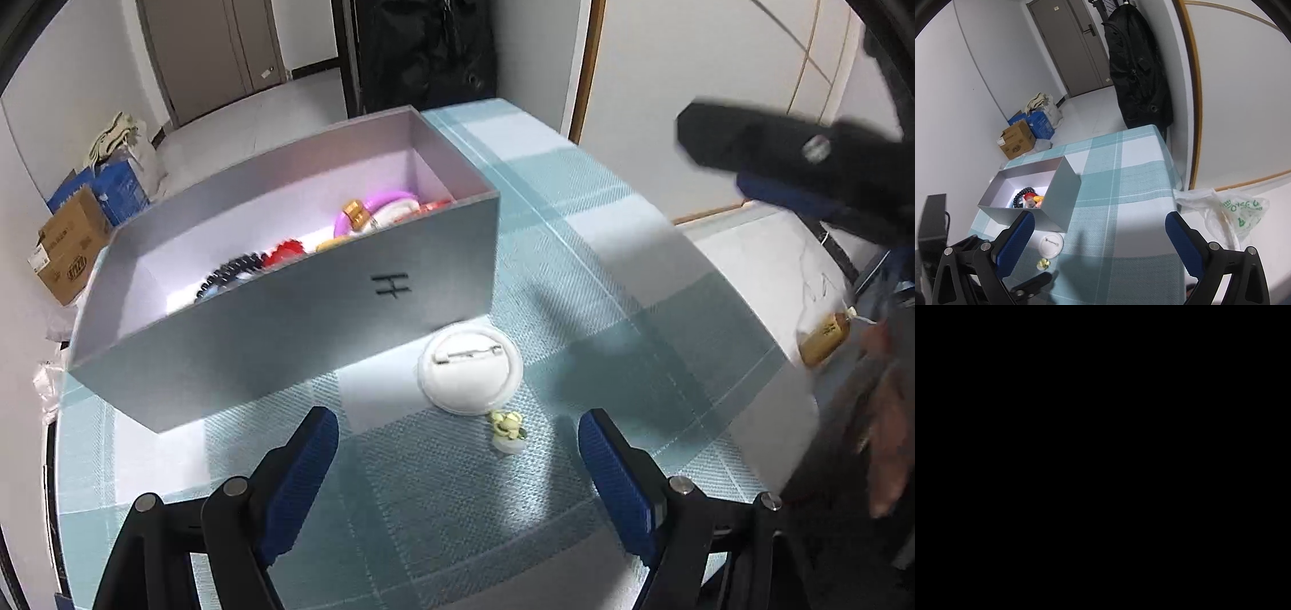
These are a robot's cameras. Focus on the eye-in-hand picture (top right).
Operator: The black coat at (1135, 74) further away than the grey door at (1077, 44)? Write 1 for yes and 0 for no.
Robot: 0
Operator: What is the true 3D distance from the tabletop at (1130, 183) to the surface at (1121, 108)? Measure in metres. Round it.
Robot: 0.35 metres
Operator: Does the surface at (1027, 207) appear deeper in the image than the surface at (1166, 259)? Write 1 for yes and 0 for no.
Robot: 1
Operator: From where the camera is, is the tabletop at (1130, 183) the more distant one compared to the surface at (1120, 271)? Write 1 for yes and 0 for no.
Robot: 1
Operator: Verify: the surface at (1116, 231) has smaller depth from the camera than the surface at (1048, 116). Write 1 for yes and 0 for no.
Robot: 1
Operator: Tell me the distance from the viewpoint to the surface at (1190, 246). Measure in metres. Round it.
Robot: 0.06 metres
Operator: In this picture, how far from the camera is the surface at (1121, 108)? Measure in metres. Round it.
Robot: 0.51 metres
